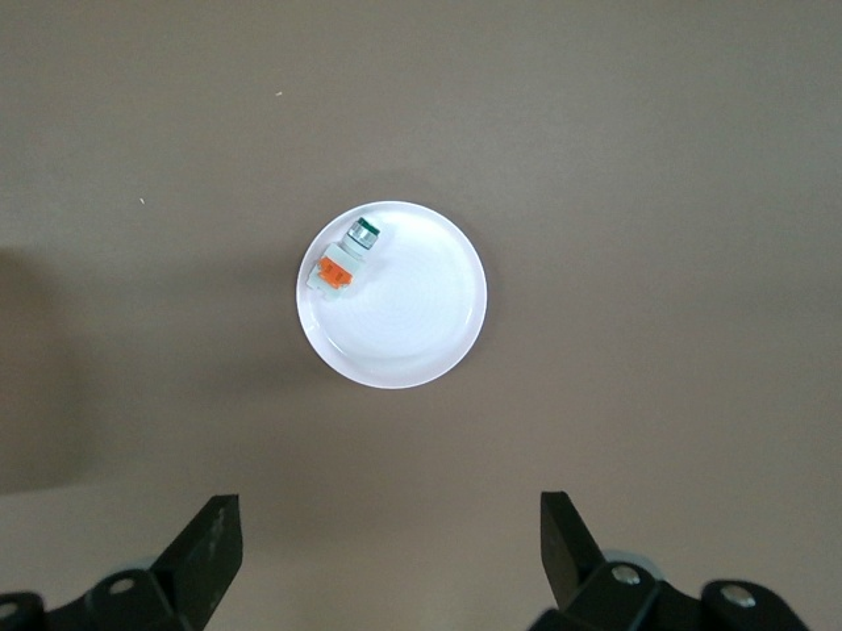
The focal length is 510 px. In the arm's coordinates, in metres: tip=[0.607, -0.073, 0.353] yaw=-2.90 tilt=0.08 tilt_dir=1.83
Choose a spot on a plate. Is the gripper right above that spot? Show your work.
Plate: at (408, 318)
Where the gripper would land: (409, 309)
Error right in the picture ≈ -0.001 m
Error up in the picture ≈ -0.009 m
Picture right, in the arm's axes = (cos(yaw), sin(yaw)) = (cos(-2.90), sin(-2.90)) = (-0.971, -0.239)
Picture up, in the arm's axes = (-sin(yaw), cos(yaw)) = (0.239, -0.971)
Move = error right × picture right + error up × picture up = -0.001 × (-0.971, -0.239) + (-0.009) × (0.239, -0.971) = (-0.001, 0.009) m
Target = tip + move = (0.607, -0.073) + (-0.001, 0.009) = (0.606, -0.064) m
Distance to move = √((-0.001)² + 0.009²) = 0.009 m
Lined up (within 0.02 m)? 0.009 < 0.02, so yes
